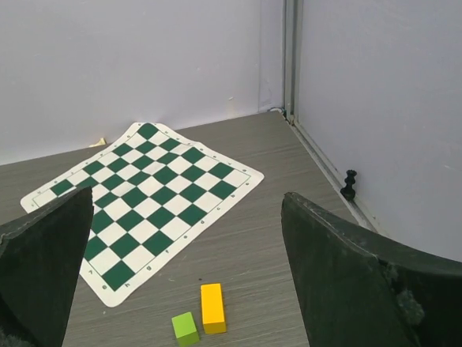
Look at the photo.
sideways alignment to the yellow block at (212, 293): right by 3 centimetres
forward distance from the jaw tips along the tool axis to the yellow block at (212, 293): 5 centimetres
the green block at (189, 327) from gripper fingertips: 29 centimetres
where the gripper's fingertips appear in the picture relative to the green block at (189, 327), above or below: above
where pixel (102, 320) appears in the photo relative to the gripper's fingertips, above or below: below
